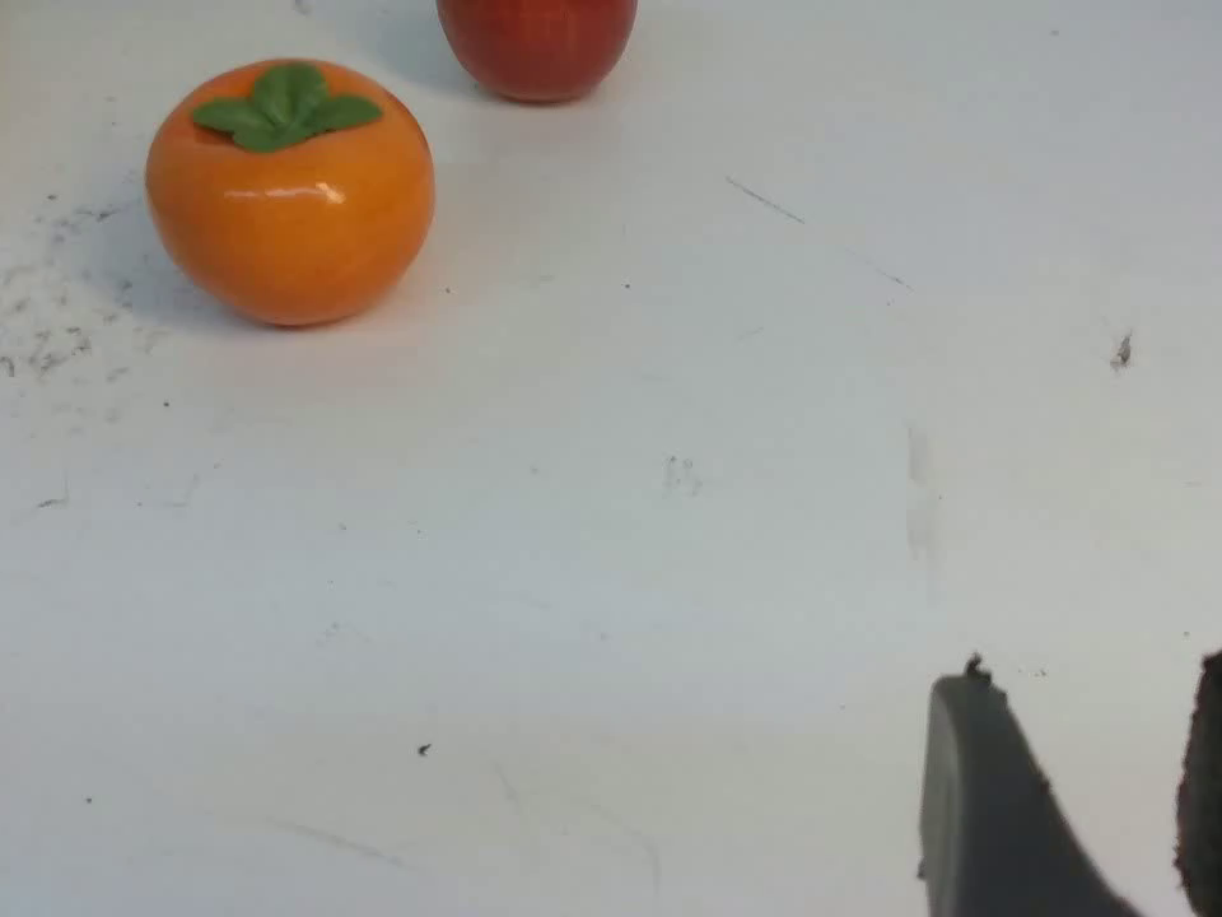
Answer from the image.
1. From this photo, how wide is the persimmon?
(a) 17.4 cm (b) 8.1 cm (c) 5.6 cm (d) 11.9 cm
b
